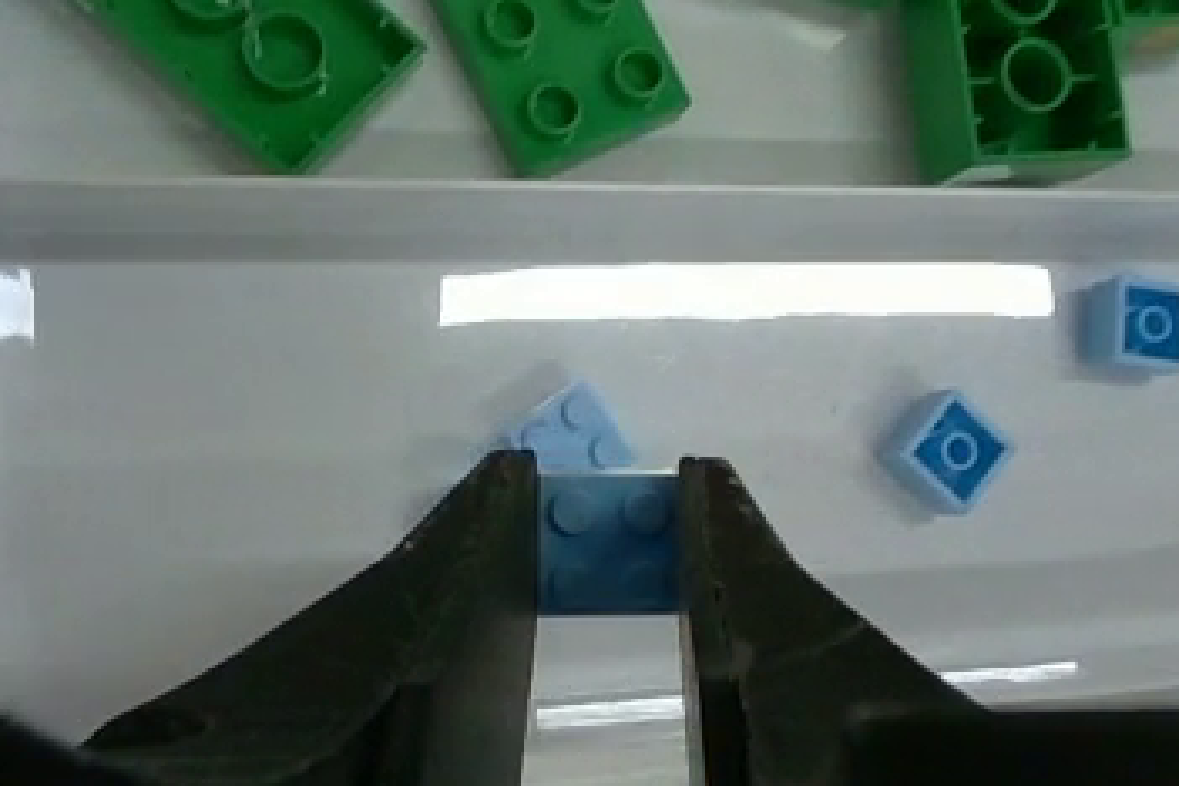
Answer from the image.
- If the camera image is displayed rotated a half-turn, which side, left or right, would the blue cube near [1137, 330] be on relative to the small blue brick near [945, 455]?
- left
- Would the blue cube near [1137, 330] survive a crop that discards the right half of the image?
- no
